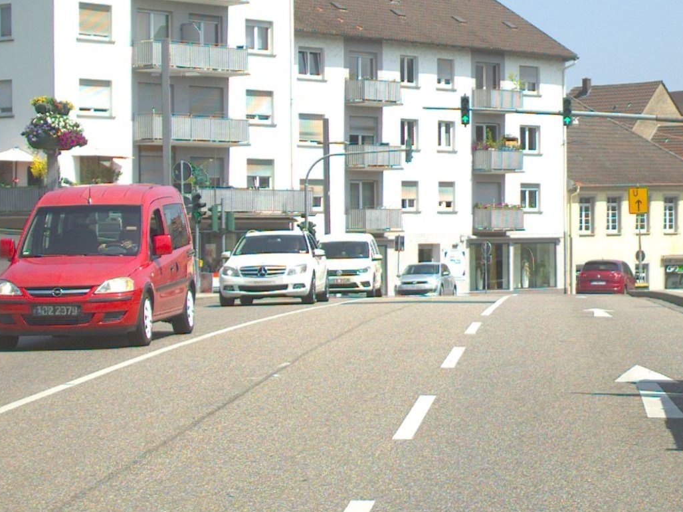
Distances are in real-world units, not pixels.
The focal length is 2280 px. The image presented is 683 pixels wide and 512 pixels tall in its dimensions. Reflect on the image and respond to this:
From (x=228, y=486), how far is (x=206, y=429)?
8.90ft

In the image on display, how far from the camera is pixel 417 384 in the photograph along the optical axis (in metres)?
17.9

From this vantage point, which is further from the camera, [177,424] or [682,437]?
[177,424]

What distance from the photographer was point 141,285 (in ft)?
78.8

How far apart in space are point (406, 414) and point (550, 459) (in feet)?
9.20

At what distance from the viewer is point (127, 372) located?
19.7 metres

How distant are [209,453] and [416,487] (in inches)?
74.3

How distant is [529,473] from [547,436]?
6.20 feet

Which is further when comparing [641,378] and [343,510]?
[641,378]

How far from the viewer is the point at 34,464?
1276 centimetres

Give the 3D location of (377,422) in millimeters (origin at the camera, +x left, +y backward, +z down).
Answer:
(-236, -15020, 1085)

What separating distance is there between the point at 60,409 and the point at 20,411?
0.94 feet

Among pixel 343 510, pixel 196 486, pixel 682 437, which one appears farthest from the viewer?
pixel 682 437

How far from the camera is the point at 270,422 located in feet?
49.0

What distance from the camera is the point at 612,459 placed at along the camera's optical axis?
12.8m

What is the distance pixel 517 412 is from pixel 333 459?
3.23m

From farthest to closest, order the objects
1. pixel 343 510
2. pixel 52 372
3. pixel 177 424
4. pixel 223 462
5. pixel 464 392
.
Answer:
pixel 52 372, pixel 464 392, pixel 177 424, pixel 223 462, pixel 343 510

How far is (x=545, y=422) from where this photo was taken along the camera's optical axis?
594 inches

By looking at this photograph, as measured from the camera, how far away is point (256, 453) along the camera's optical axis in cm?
1314

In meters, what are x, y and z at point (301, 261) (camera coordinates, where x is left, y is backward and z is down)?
(0.73, -42.74, 0.11)

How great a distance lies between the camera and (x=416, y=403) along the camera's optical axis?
53.5 feet

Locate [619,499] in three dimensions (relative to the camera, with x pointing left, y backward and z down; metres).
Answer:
(-1.37, -11.16, 1.19)

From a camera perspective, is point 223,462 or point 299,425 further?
point 299,425
